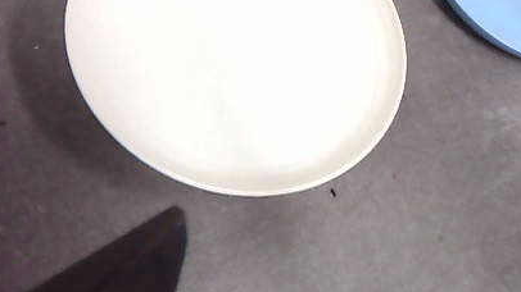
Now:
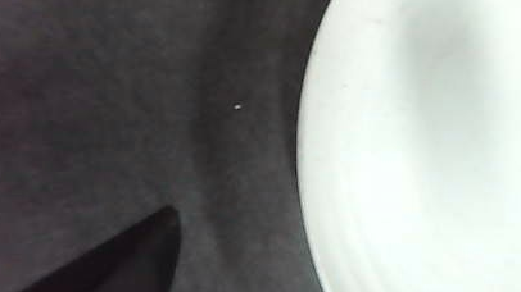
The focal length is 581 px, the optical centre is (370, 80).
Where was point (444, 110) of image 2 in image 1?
[169, 36]
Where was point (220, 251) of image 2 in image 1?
[34, 122]
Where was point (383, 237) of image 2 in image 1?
[136, 101]
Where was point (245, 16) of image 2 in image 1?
[36, 0]
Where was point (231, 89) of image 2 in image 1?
[32, 38]
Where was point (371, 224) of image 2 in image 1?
[127, 94]
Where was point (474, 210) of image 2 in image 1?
[195, 85]
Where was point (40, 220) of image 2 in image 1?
out of view
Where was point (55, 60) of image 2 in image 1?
out of view
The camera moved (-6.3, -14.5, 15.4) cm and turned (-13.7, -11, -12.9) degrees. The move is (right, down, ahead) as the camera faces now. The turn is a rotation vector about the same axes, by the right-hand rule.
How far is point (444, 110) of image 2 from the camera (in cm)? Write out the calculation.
In image 1: (169, 36)
Lens distortion: small
Without the rotation = (169, 36) rotated by (13.7, 11, 12.9) degrees = (310, -136)
Parallax in y = -136 - 110 = -246 px
Pixels from centre = -136 - 80 = -216 px
Depth = (focal length * move down - pixels from centre * move ahead) / parallax = (581 * (-14.5) - (-216) * 15.4) / (-246) = (-8424.5 - (-3326.4)) / (-246) = -5098.1 / (-246) = 20.7 cm
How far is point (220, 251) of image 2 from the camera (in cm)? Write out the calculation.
In image 1: (34, 122)
Lens distortion: small
Without the rotation = (34, 122) rotated by (13.7, 11, 12.9) degrees = (177, -75)
Parallax in y = -75 - 251 = -326 px
Pixels from centre = -75 - 80 = -155 px
Depth = (focal length * move down - pixels from centre * move ahead) / parallax = (581 * (-14.5) - (-155) * 15.4) / (-326) = (-8424.5 - (-2387)) / (-326) = -6037.5 / (-326) = 18.5 cm
